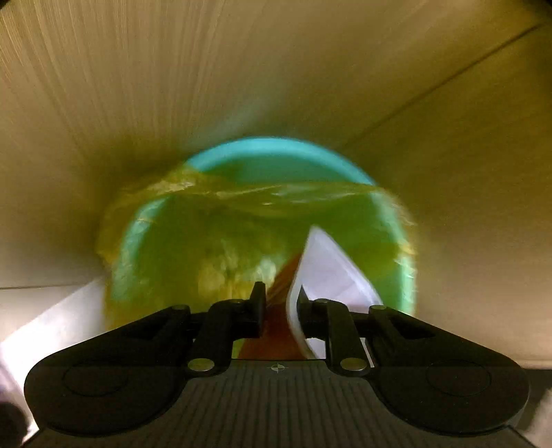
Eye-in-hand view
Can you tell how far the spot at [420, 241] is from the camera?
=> Around 25.6 cm.
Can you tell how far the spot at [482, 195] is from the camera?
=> Around 17.3 cm.
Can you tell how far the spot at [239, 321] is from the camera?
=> Around 9.0 cm.
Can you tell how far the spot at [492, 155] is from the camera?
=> Around 15.0 cm.
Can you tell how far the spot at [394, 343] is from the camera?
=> Around 6.4 cm.
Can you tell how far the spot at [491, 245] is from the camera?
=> Around 18.2 cm.
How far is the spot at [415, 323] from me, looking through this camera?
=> Around 7.4 cm.
